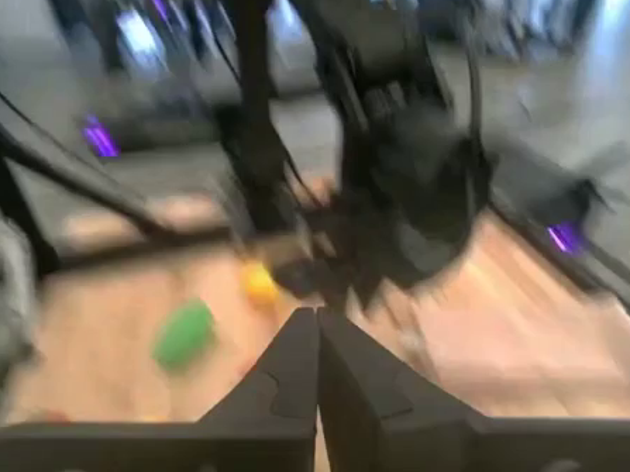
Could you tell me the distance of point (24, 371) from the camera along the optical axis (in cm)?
54.2

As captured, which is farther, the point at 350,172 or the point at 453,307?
the point at 453,307

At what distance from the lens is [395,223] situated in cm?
35.1

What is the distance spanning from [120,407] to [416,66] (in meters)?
0.456

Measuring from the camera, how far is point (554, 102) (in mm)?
3414

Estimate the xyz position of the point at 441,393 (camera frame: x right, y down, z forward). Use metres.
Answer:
(0.018, 0.022, 0.066)

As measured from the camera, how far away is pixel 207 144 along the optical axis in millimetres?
995

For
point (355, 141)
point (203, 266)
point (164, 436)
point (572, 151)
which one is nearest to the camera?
point (164, 436)

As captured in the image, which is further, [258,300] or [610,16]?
[610,16]

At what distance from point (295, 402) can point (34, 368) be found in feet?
2.022

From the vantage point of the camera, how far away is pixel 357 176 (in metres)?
0.360

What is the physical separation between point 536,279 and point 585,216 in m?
0.661

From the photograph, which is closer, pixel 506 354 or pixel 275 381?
pixel 275 381

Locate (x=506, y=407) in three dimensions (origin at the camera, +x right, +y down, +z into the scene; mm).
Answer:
(192, 174, 472)

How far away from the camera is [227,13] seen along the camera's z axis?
514mm

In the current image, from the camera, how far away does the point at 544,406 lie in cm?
47.2

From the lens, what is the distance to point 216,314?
60.8cm

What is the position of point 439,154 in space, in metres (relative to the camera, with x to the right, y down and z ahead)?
(0.076, -0.050, 0.290)

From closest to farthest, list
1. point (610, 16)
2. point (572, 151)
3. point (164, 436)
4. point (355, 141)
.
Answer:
point (164, 436), point (355, 141), point (572, 151), point (610, 16)

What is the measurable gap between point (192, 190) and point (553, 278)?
64.0cm

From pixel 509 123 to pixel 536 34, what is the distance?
165.7cm

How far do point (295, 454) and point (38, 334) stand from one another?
0.689 m

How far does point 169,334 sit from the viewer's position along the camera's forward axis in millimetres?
527
